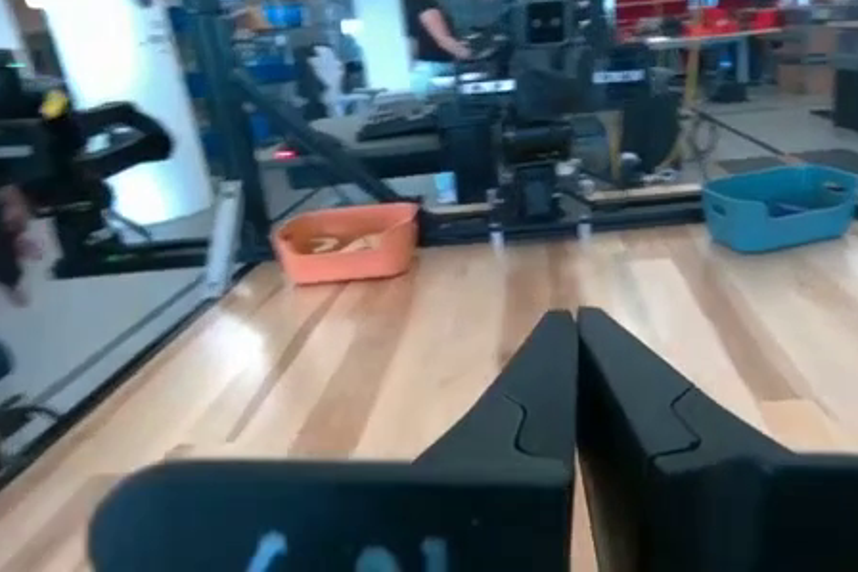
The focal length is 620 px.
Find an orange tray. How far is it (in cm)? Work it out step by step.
Location: (351, 243)
Endpoints: (275, 250), (416, 238)
Apparent span = √((416 − 275)² + (250 − 238)²) = 142 px
Actual span ≈ 15.5 cm
Depth = focal length × actual span ÷ apparent span = 620 × 15.5 ÷ 142 = 67.7 cm
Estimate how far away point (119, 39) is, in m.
3.315
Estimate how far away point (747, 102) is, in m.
4.701
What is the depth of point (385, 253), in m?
0.685
